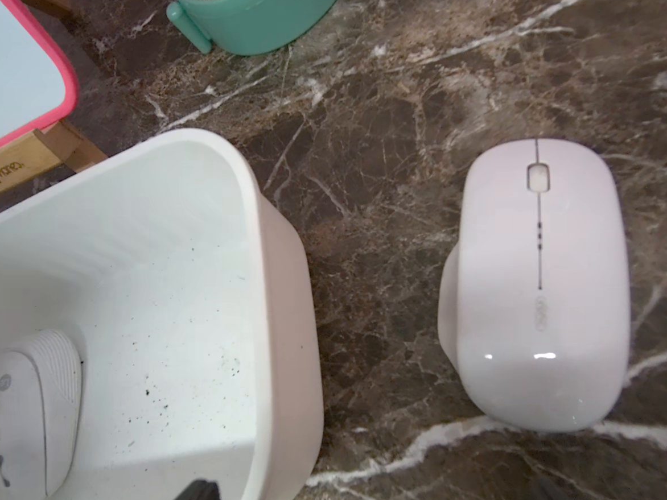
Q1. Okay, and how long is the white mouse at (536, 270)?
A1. 10.8 cm.

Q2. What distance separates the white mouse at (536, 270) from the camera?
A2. 13.4 cm.

